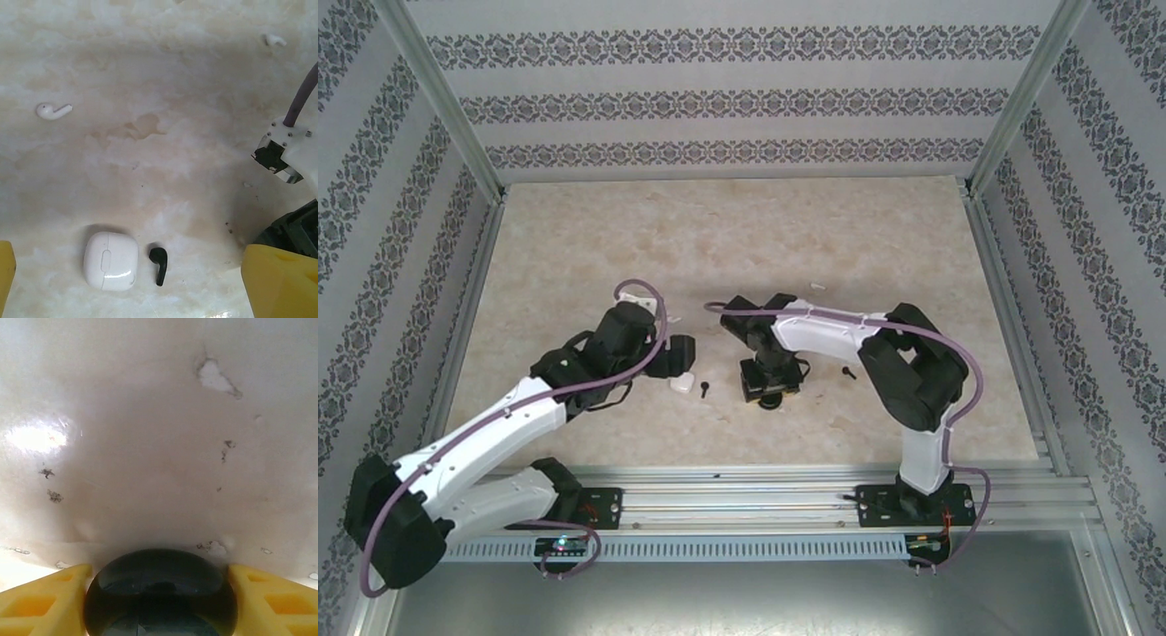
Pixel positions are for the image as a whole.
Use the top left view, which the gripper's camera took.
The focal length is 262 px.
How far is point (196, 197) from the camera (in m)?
0.27
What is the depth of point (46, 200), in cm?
22.9
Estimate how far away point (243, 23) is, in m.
0.36
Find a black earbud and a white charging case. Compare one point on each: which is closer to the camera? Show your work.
Black earbud: pixel (161, 257), depth ≈ 23.3 cm
White charging case: pixel (111, 260), depth ≈ 20.9 cm
Compare the depths: 20.9 < 23.3
Answer: white charging case
